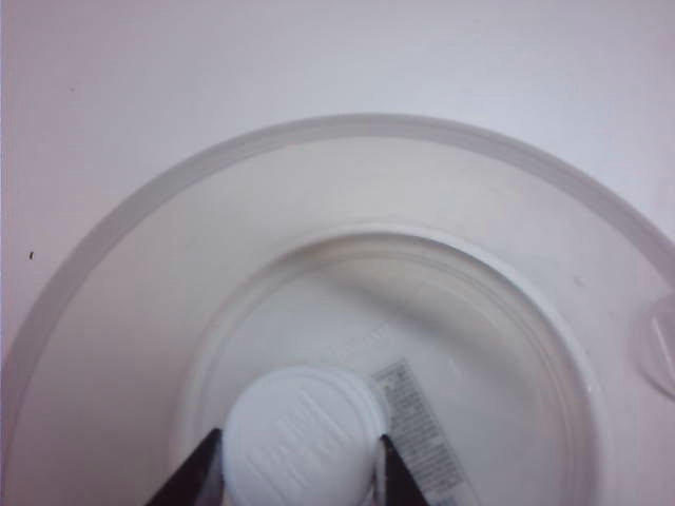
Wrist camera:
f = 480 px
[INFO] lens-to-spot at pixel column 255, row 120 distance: 19.3 cm
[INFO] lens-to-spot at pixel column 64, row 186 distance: 20.1 cm
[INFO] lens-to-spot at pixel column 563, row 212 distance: 16.5 cm
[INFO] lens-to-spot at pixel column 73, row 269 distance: 19.2 cm
